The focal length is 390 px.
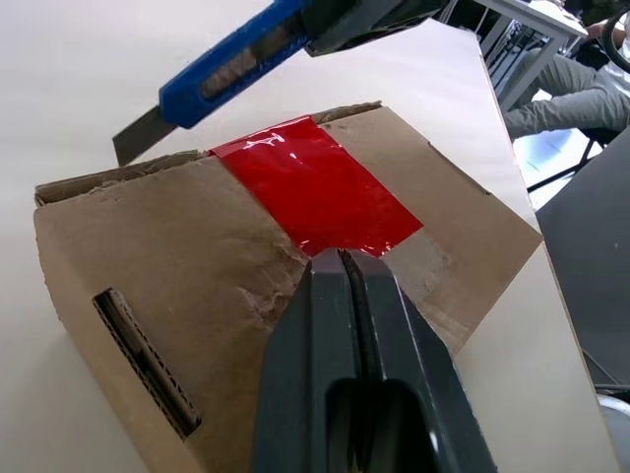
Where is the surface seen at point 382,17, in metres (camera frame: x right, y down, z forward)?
(0.020, -0.066, 0.114)

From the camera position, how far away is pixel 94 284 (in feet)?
0.288

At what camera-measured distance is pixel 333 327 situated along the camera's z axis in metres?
0.065

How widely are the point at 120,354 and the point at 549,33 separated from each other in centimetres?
121.0

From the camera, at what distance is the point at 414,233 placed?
5.37 inches

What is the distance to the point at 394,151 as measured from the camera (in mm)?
168

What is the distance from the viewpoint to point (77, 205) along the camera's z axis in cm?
10.0

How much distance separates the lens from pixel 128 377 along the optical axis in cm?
8.6

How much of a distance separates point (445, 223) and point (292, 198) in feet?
0.196

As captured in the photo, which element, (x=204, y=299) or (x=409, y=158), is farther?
(x=409, y=158)

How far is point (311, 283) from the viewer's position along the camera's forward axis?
0.256 feet

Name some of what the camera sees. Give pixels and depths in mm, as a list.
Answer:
- wide bright red tape strip [312, 190]: 135 mm

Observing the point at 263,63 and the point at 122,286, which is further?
the point at 263,63

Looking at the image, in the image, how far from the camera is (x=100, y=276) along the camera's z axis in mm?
89

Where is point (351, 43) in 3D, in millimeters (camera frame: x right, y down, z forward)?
(12, -63, 124)

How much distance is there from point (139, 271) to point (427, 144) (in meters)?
0.138

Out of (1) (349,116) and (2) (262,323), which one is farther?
(1) (349,116)
